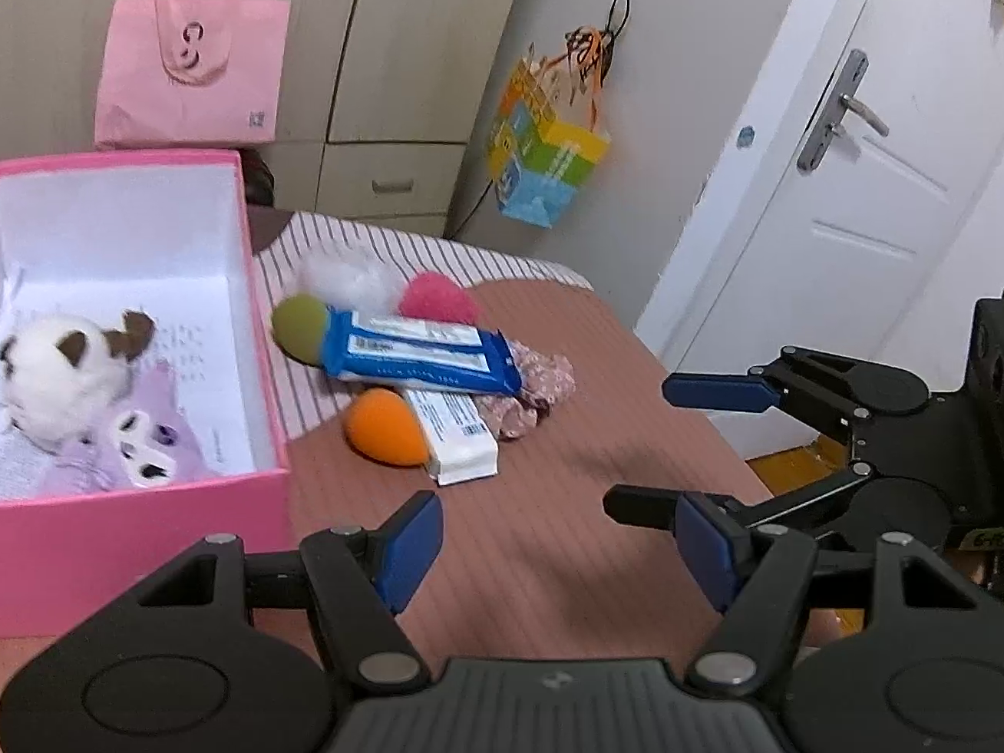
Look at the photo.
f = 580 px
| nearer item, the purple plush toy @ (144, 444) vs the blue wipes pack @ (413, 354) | purple plush toy |
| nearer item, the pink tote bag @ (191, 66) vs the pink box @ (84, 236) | pink box |
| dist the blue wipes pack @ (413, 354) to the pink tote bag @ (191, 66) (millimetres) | 739 |
